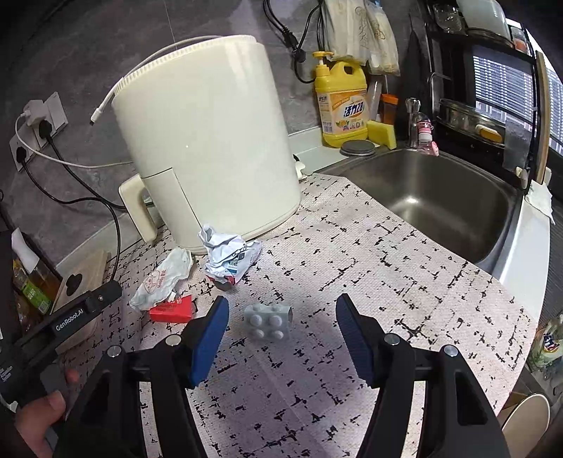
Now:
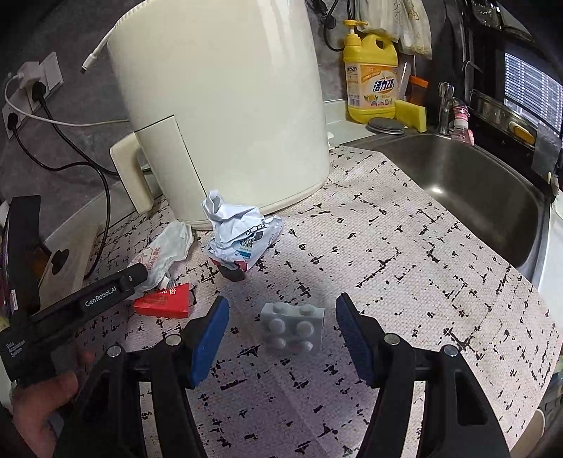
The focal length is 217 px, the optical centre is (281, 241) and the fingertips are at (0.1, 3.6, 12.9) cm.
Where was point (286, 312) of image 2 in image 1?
[261, 310]
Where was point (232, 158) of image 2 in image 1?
[218, 198]
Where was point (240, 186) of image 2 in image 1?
[227, 218]
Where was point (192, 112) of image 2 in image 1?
[185, 160]
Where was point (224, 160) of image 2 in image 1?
[212, 200]
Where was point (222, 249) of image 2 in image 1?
[215, 268]
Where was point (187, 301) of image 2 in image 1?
[190, 309]
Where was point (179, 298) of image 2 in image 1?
[184, 306]
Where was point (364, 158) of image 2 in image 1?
[330, 184]
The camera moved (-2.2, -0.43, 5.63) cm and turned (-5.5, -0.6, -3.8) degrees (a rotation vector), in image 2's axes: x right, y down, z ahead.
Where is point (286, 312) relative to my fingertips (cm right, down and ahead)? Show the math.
In image 1: (261, 310)
Lens distortion: small
With the camera's turn undone = (261, 310) rotated by (5.5, 0.6, 3.8) degrees = (260, 286)
Shift in x = 260 - 286 = -26 px
Pixels from centre = 260 - 281 = -21 px
Depth = (focal length * move right - pixels from centre * move ahead) / shift = (217 * (-2.2) - (-21) * 5.63) / (-26) = (-477.4 - (-118.23)) / (-26) = -359.17 / (-26) = 13.8 cm
Right of the camera: about 0.3 cm
Down from the camera: about 4.7 cm
Offset = (right, down, depth) - fingertips = (0.3, 4.7, 13.8) - (0.1, 3.6, 12.9) = (0.2, 1.1, 0.9) cm
If I closed now, would that point be between the fingertips? maybe
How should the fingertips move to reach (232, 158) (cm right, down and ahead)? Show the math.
In image 1: (218, 198)
Lens distortion: too large to triangulate
Depth: about 17.2 cm
Right of the camera: about -4.1 cm
Down from the camera: about -7.1 cm
Offset = (right, down, depth) - fingertips = (-4.1, -7.1, 17.2) - (0.1, 3.6, 12.9) = (-4.2, -10.7, 4.3) cm
If I closed now, would that point be between the fingertips? no
